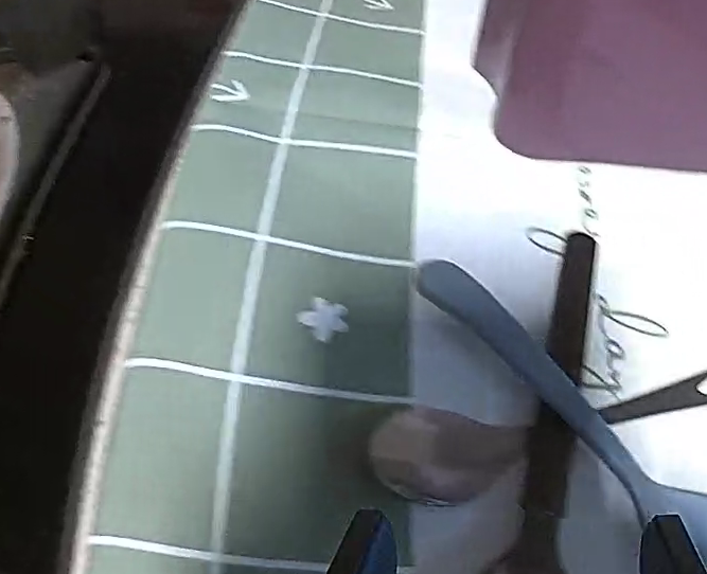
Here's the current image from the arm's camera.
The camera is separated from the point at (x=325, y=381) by 18 cm.
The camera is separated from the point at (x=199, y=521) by 15 cm.
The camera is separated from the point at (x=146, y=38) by 27 cm.
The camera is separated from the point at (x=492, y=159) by 24 cm.
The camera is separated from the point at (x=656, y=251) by 22 cm.
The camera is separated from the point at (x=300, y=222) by 21 cm.
